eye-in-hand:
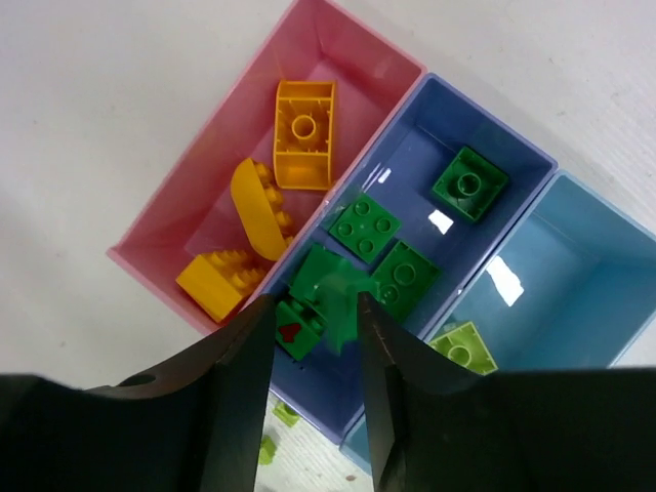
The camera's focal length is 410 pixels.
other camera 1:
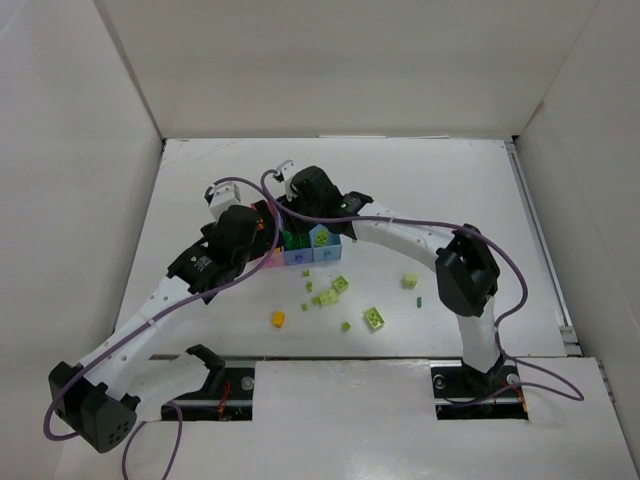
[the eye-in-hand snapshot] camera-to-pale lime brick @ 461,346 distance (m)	0.23
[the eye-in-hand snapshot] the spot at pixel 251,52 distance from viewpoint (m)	0.27
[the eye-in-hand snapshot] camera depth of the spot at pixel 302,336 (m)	0.23
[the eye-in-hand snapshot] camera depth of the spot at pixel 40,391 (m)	0.03
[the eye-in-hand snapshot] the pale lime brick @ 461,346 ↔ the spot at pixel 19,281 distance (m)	0.30
